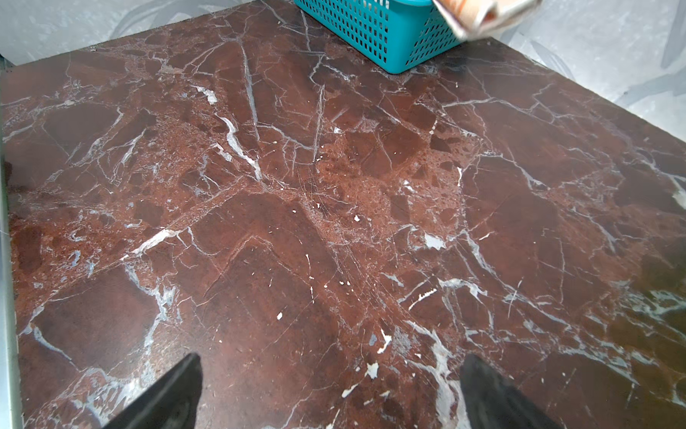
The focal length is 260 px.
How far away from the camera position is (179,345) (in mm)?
195

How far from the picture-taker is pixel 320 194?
27.8 cm

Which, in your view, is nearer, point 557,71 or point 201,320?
point 201,320

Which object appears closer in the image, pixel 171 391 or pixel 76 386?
pixel 171 391

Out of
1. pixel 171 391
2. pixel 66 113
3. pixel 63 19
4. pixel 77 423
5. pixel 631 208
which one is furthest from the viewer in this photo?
pixel 63 19

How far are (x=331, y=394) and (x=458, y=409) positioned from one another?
92mm

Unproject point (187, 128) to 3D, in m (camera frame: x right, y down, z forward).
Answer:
(-0.197, -0.102, 0.316)

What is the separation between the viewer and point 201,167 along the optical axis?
0.937ft

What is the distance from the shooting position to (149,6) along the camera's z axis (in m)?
0.458

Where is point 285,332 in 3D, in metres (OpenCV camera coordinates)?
(-0.048, 0.090, 0.206)

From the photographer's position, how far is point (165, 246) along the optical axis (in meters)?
0.235

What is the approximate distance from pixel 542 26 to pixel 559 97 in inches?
5.75

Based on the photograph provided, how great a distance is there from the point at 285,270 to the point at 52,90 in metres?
0.424

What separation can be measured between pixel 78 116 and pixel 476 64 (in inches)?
22.53

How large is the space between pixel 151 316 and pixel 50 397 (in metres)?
0.075

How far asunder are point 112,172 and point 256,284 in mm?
214

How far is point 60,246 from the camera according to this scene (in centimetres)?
22.7

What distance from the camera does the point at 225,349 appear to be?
0.645 feet

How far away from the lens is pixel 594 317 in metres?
0.233

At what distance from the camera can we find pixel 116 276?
0.218m

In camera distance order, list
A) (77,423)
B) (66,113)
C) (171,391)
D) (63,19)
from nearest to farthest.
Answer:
(171,391)
(77,423)
(66,113)
(63,19)

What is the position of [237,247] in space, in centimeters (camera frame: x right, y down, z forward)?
(-10.1, 2.9, 24.0)

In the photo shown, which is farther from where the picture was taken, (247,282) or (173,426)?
(247,282)
